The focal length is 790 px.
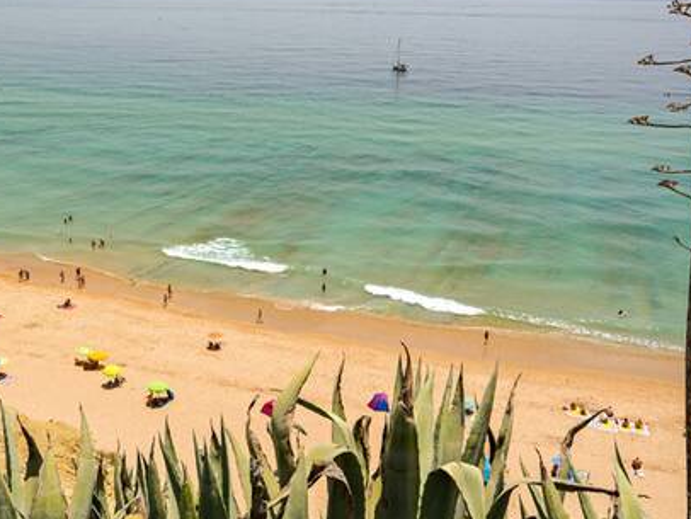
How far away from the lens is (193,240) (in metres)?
30.3

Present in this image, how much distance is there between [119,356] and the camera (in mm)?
19956

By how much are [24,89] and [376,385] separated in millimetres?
56081

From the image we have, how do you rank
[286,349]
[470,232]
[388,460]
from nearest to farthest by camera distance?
[388,460], [286,349], [470,232]

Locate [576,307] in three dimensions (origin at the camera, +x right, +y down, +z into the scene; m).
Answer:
(7.18, 1.44, 25.88)

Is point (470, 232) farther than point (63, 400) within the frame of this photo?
Yes

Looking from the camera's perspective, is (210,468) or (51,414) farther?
(51,414)

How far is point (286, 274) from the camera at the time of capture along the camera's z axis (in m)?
27.1

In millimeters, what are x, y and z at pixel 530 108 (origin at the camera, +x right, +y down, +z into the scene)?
(14451, -12005, 63128)

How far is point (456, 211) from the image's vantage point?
3511 cm

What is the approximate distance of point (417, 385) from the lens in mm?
3442

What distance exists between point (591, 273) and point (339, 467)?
90.7ft

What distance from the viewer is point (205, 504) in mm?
2747

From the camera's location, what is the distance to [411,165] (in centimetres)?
4298

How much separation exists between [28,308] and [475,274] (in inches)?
583

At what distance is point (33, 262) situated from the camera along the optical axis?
1081 inches

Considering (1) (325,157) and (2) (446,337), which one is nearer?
(2) (446,337)

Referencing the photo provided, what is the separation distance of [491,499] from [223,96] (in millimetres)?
64259

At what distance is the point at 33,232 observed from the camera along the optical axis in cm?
3057

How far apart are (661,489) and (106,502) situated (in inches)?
572

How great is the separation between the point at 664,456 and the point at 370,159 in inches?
1139

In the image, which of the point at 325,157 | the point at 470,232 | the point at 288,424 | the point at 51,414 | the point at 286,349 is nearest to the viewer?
the point at 288,424

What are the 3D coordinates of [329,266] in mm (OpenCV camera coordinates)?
(-603, 221, 28097)
